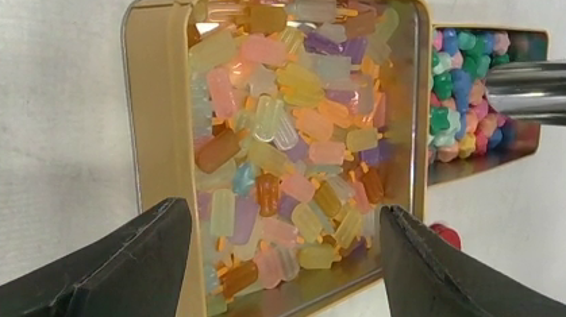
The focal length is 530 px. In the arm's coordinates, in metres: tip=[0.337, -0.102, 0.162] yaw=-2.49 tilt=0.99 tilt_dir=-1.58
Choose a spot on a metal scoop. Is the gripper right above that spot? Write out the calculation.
Metal scoop: pixel (551, 92)
Going straight down, the gripper lands at: (84, 152)
Offset right in the picture ≈ 0.362 m
Offset up in the picture ≈ 0.023 m
Picture right, in the arm's axes = (cos(yaw), sin(yaw)) = (cos(-2.49), sin(-2.49)) = (-0.795, -0.606)
Picture up, in the arm's axes = (-sin(yaw), cos(yaw)) = (0.606, -0.795)
Move = offset right × picture right + offset up × picture up = 0.362 × (-0.795, -0.606) + 0.023 × (0.606, -0.795) = (-0.274, -0.238) m
Target = tip + move = (0.337, -0.102) + (-0.274, -0.238) = (0.063, -0.340) m
Length of the move = √((-0.274)² + (-0.238)²) = 0.363 m
Lined up (within 0.02 m)? 0.363 ≥ 0.02, so no
